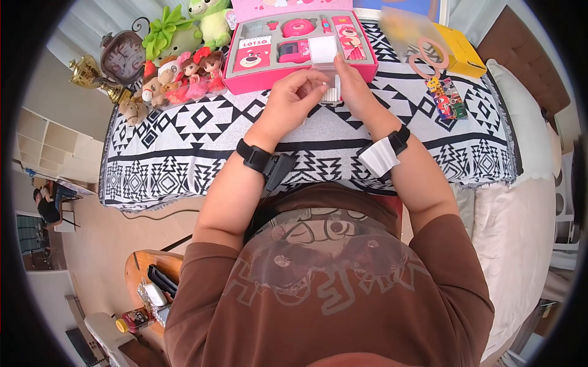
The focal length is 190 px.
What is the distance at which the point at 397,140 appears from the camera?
0.880ft

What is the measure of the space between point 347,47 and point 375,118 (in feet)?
0.61

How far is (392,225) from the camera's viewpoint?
0.41 meters

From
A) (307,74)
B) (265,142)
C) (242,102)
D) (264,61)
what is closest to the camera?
(307,74)

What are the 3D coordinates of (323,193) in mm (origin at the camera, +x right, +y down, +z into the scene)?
(52, 23, 426)

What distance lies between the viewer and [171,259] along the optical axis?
1.219ft

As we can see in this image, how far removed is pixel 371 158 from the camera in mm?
297

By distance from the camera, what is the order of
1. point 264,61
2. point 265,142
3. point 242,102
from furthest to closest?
point 242,102 → point 264,61 → point 265,142

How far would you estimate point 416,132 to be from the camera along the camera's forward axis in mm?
337

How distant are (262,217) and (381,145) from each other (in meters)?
0.28

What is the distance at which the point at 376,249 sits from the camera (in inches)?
9.59

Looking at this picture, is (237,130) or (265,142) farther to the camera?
(237,130)

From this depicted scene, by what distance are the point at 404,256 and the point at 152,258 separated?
59.3cm

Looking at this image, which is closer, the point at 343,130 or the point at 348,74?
the point at 348,74

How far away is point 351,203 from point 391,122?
7.67 inches

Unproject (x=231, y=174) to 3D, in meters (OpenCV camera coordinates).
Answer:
(-0.112, -0.014, 0.292)

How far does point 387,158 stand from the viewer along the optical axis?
284mm

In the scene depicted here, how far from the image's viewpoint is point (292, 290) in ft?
0.68

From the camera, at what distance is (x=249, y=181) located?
0.29m

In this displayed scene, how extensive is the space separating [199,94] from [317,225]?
407 mm

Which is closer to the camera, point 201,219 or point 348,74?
point 348,74

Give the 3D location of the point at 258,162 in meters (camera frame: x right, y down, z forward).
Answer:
(-0.068, -0.033, 0.295)

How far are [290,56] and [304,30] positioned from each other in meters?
0.10
